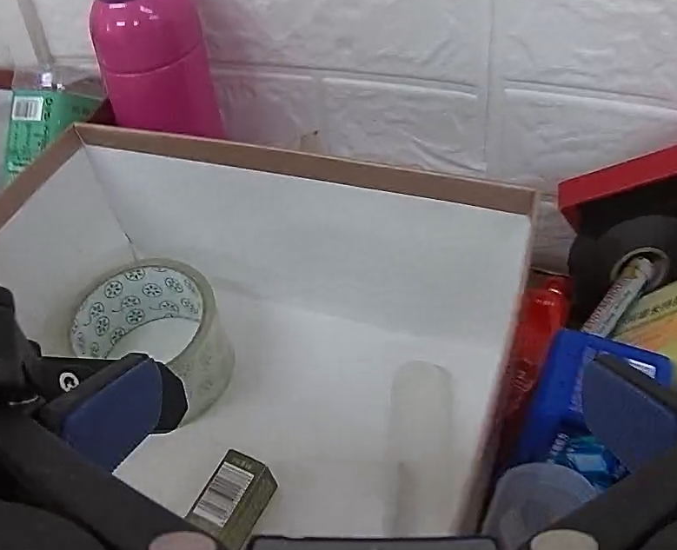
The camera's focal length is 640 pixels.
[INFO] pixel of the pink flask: (153, 56)
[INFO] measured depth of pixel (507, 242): 28.6 cm
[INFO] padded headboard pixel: Padded headboard not found
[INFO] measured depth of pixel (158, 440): 34.0 cm
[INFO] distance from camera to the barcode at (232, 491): 28.8 cm
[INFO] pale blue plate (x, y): Not in the image
